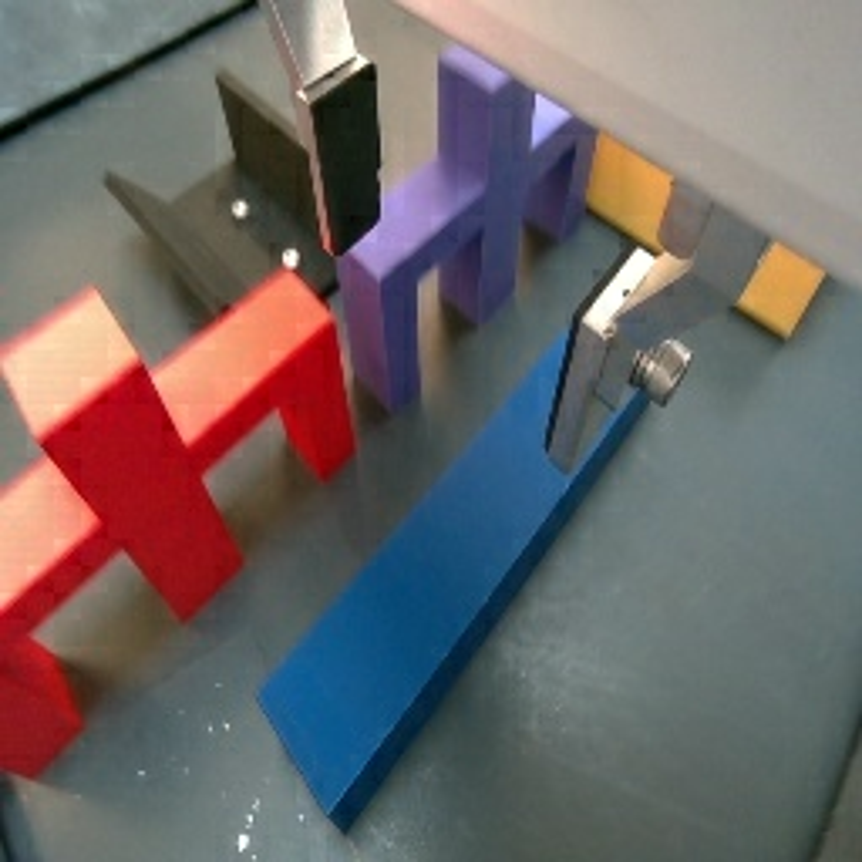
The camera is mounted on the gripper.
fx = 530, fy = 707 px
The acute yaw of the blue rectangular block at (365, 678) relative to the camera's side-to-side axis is 45°.
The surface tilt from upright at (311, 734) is 90°.
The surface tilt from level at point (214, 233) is 1°.
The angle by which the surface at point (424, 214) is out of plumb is 89°.
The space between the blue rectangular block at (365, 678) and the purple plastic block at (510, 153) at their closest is 5 centimeters.
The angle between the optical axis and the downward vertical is 36°.
